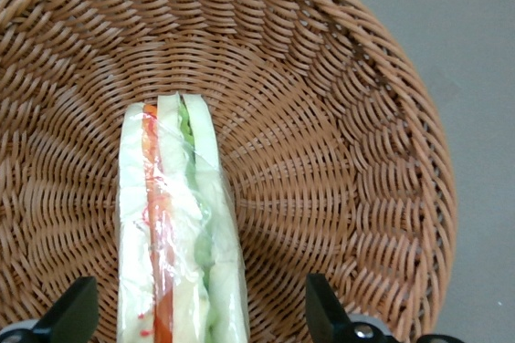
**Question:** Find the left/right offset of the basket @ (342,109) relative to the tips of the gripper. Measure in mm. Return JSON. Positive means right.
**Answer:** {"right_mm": 82}

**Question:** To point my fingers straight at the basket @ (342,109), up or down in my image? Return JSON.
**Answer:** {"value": "up"}

